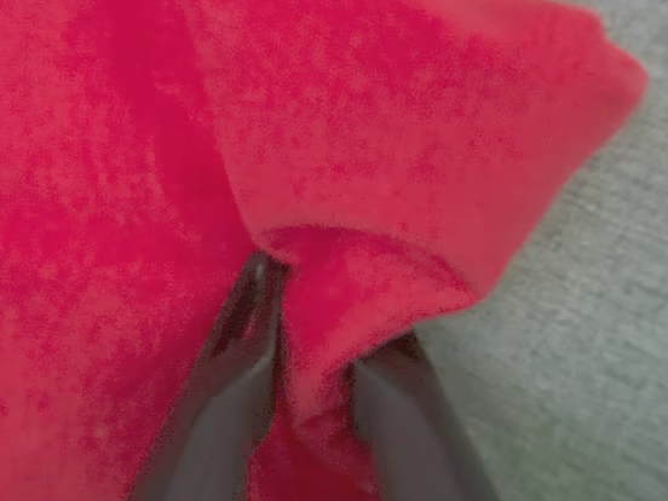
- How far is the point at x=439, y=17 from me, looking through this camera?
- I'd estimate 7.7 cm.
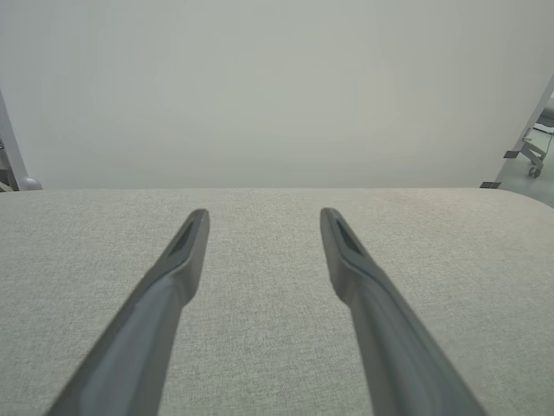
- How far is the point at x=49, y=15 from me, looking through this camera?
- I'd estimate 43.1 cm.
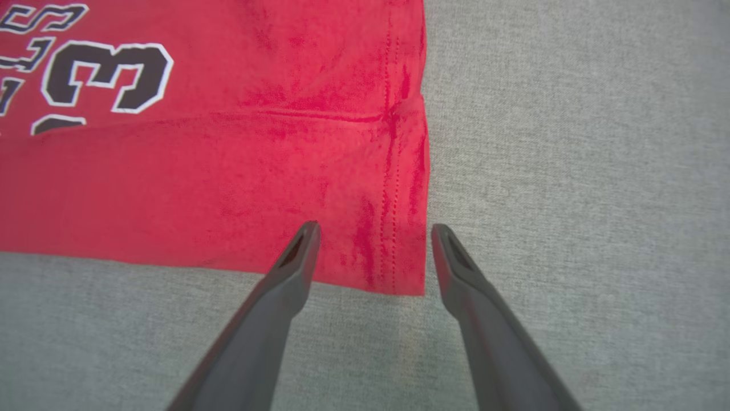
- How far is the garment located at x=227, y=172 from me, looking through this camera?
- I'd estimate 13.7 cm.
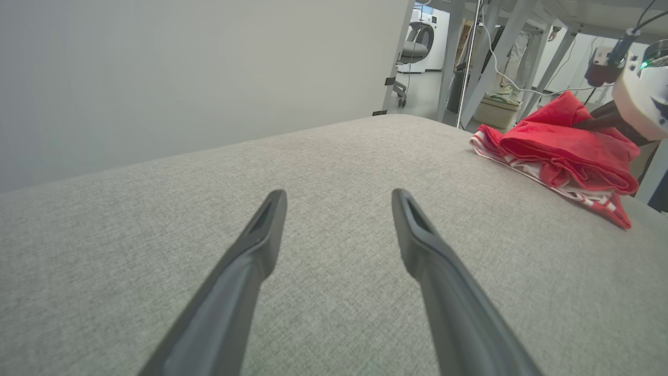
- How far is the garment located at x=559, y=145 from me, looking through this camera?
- I'd estimate 32.0 cm.
